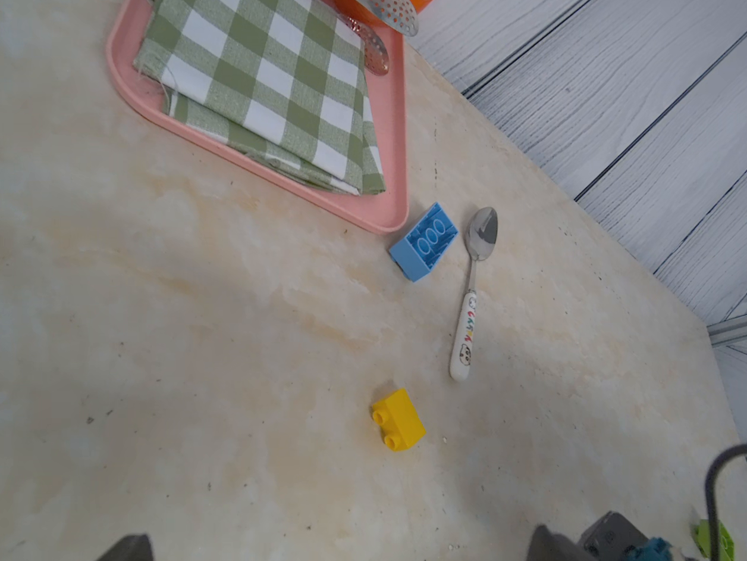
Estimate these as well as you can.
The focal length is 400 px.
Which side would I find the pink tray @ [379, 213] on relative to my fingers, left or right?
right

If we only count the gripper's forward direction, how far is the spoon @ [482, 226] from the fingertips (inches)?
12.3

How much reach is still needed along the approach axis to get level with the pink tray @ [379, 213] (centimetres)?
26.1

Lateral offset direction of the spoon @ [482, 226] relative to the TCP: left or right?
right

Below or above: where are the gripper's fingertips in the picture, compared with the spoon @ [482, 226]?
below

